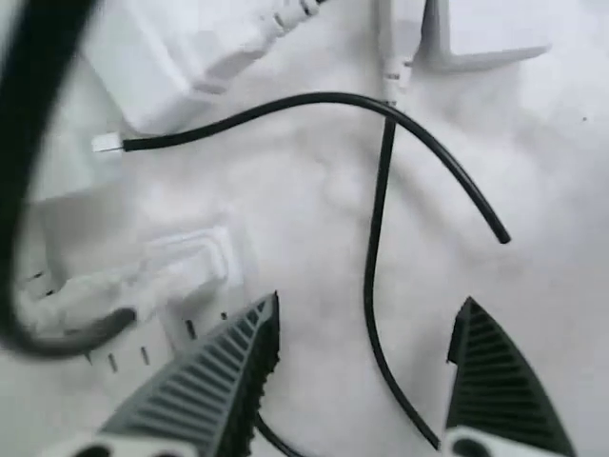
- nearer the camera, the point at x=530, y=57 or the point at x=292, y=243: the point at x=530, y=57
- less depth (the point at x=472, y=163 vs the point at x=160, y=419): the point at x=160, y=419
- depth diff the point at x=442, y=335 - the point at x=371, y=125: 1 inch
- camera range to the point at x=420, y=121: 5 inches
